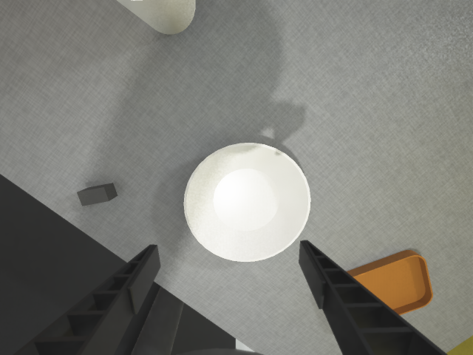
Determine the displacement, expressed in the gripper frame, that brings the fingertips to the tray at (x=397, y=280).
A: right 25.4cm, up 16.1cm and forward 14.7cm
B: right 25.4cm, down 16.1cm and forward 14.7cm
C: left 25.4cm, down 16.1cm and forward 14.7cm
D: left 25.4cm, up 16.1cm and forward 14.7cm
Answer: B
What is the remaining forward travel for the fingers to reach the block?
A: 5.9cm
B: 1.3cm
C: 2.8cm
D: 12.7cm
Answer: D
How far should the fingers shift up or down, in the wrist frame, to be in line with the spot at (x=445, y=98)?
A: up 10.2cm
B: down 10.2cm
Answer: A
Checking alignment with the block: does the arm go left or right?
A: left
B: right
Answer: A
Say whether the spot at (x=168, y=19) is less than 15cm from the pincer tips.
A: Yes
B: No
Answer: B
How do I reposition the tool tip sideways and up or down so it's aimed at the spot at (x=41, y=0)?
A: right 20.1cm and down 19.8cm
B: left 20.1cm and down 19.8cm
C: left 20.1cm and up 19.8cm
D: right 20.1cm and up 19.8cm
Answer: C
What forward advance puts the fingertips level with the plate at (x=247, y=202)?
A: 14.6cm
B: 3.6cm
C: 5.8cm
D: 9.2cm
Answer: A
